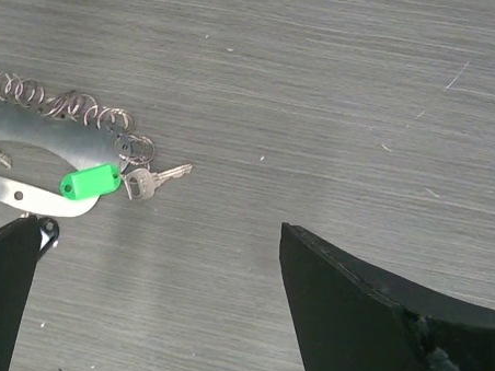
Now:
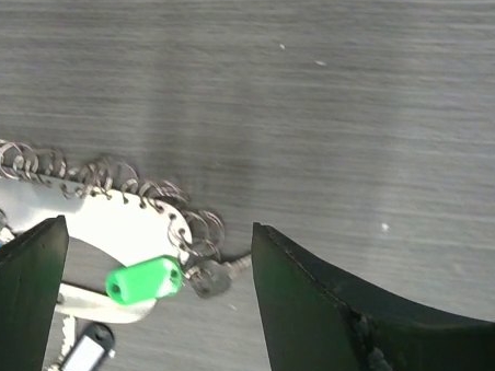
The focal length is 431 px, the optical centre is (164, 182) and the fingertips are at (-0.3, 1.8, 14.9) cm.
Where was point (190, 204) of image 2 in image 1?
[133, 131]
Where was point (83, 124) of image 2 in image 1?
[62, 68]
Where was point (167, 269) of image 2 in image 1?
[109, 174]
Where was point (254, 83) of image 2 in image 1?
[186, 56]
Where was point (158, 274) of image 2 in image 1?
[102, 177]
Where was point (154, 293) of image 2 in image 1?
[98, 192]
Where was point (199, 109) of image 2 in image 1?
[147, 68]
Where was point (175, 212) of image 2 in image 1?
[122, 134]
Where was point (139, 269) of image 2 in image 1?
[88, 174]
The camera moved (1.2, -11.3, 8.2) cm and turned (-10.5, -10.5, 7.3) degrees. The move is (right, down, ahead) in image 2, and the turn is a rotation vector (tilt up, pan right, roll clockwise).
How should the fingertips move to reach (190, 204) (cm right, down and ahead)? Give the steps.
Same point in image 1: (133, 131)
Lens distortion: small
Without the rotation = (133, 131) rotated by (10.5, 10.5, -7.3) degrees = (201, 47)
Parallax in y = 47 - 204 = -157 px
Pixels from centre = 47 - 182 = -135 px
Depth = (focal length * move down - pixels from centre * move ahead) / parallax = (431 * (-11.3) - (-135) * 8.2) / (-157) = (-4870.3 - (-1107)) / (-157) = -3763.3 / (-157) = 24.0 cm
Right of the camera = (x - centre x) * depth / focal length = (190 - 164) * 24.0 / 431 = 1.4 cm
Down from the camera = (y - centre y) * depth / focal length = (204 - 182) * 24.0 / 431 = 1.2 cm
Offset = (right, down, depth) - fingertips = (1.4, 1.2, 24.0) - (-0.3, 1.8, 14.9) = (1.7, -0.6, 9.1) cm
Between the fingers? no
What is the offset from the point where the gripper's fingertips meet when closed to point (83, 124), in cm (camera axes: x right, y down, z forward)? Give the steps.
Same point in image 1: (62, 68)
Lens distortion: small
Without the rotation = (62, 68) rotated by (10.5, 10.5, -7.3) degrees = (120, -7)
Parallax in y = -7 - 124 = -131 px
Pixels from centre = -7 - 182 = -189 px
Depth = (focal length * move down - pixels from centre * move ahead) / parallax = (431 * (-11.3) - (-189) * 8.2) / (-131) = (-4870.3 - (-1549.8)) / (-131) = -3320.5 / (-131) = 25.3 cm
Right of the camera = (x - centre x) * depth / focal length = (83 - 164) * 25.3 / 431 = -4.8 cm
Down from the camera = (y - centre y) * depth / focal length = (124 - 182) * 25.3 / 431 = -3.4 cm
Offset = (right, down, depth) - fingertips = (-4.8, -3.4, 25.3) - (-0.3, 1.8, 14.9) = (-4.5, -5.2, 10.4) cm
Between the fingers? no
